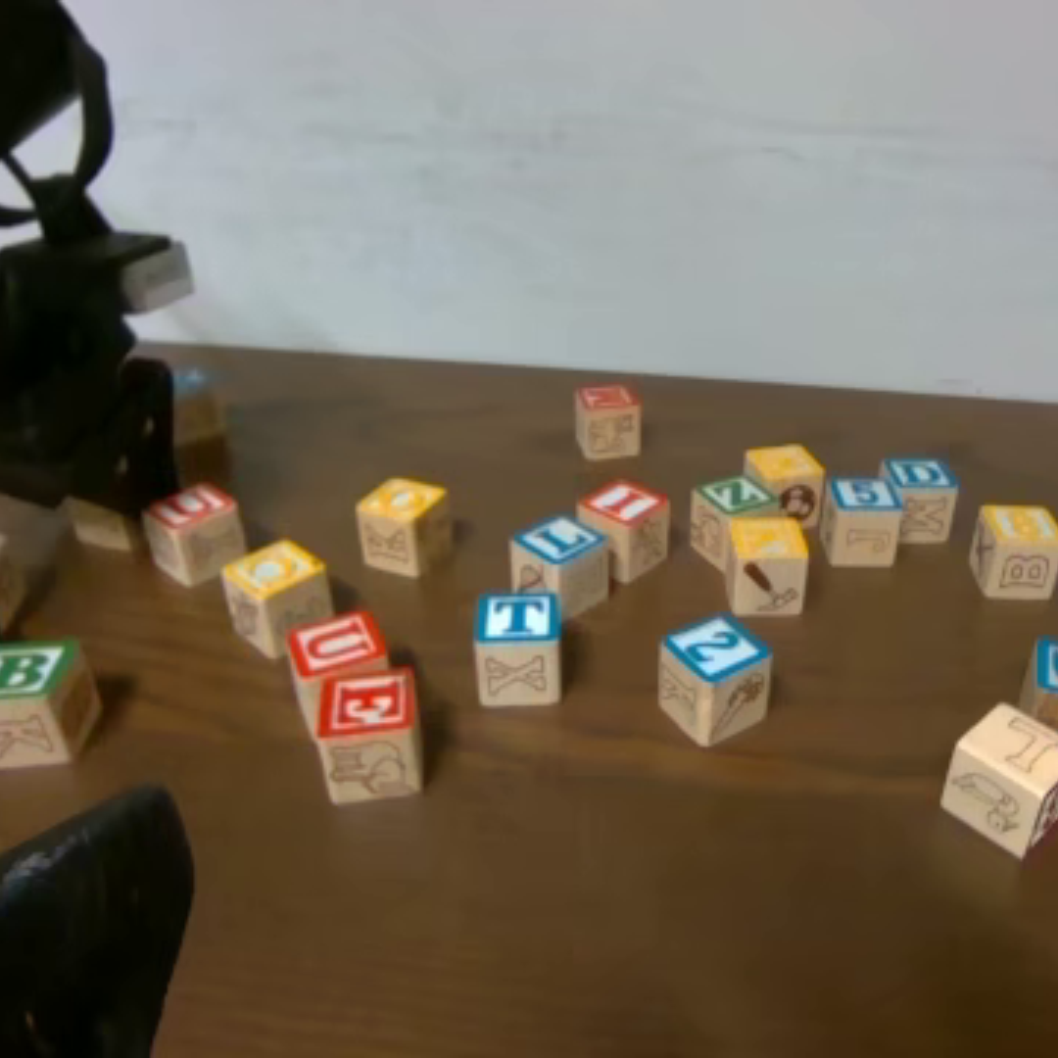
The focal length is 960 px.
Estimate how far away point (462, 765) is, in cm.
33.0
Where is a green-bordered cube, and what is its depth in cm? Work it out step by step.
Pixel: (30, 692)
Endpoints: (20, 645), (32, 765)
Size in the image = √((32 - 20)² + (765 - 645)²) = 121 px
True size ≈ 4.1 cm
Depth = focal length · true size / size in the image = 960 · 4.1 / 121 = 32.5 cm
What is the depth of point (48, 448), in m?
0.357
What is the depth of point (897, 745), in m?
0.344
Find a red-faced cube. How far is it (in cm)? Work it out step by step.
Pixel: (624, 512)
Endpoints: (610, 485), (654, 562)
Size in the image = √((654 - 610)² + (562 - 485)²) = 89 px
True size ≈ 3.9 cm
Depth = focal length · true size / size in the image = 960 · 3.9 / 89 = 42.1 cm
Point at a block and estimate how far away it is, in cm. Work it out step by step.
Pixel: (1015, 762)
Endpoints: (979, 830), (1043, 724)
Size in the image = √((1043 - 979)² + (830 - 724)²) = 124 px
True size ≈ 4.0 cm
Depth = focal length · true size / size in the image = 960 · 4.0 / 124 = 31.0 cm
